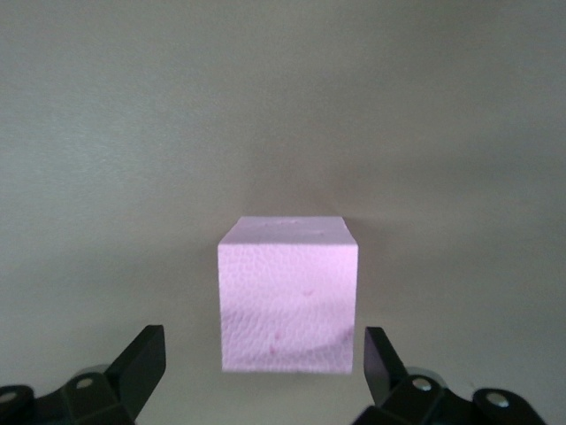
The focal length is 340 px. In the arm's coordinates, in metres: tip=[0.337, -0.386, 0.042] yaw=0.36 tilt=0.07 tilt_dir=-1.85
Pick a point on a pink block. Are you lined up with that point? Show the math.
Pink block: pixel (287, 269)
Spot straight below the gripper: (264, 346)
Offset right in the picture ≈ 0.012 m
Offset up in the picture ≈ 0.044 m
Picture right, in the arm's axes = (cos(yaw), sin(yaw)) = (cos(0.36), sin(0.36)) = (0.936, 0.352)
Picture up, in the arm's axes = (-sin(yaw), cos(yaw)) = (-0.352, 0.936)
Move = offset right × picture right + offset up × picture up = 0.012 × (0.936, 0.352) + 0.044 × (-0.352, 0.936) = (-0.004, 0.045) m
Goal = tip + move = (0.337, -0.386) + (-0.004, 0.045) = (0.333, -0.341) m
Distance to move = √((-0.004)² + 0.045²) = 0.045 m
Lined up (within 0.02 m)? 0.045 ≥ 0.02, so no
